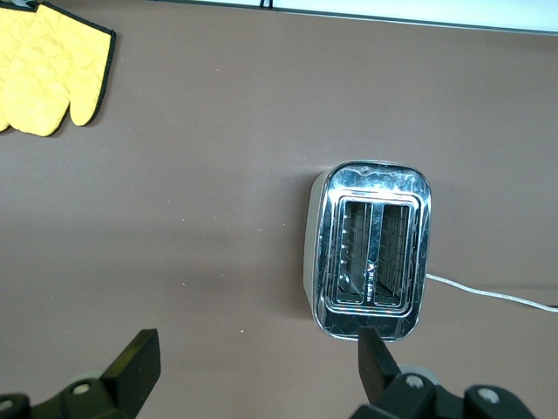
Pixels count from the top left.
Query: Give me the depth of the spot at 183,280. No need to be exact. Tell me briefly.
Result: About 63 centimetres.
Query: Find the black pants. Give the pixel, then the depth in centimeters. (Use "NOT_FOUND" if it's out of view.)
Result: NOT_FOUND
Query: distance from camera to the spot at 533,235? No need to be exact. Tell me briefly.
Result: I'd say 64 centimetres.
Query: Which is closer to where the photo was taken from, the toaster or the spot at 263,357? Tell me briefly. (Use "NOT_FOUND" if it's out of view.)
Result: The toaster is closer to the camera.
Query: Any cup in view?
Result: No.
